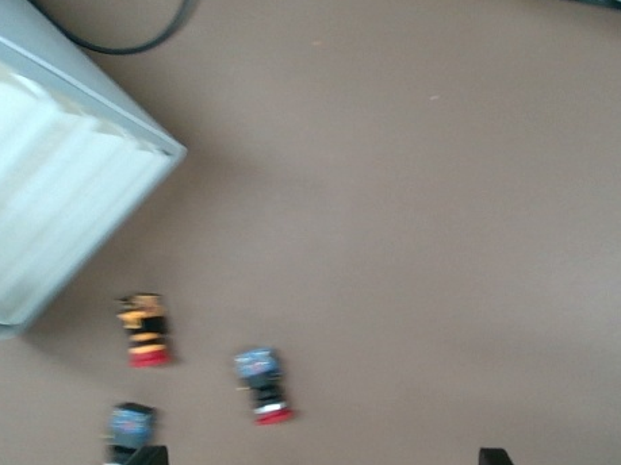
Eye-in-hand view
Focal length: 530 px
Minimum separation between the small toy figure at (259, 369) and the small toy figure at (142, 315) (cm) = 6.9
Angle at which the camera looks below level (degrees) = 80
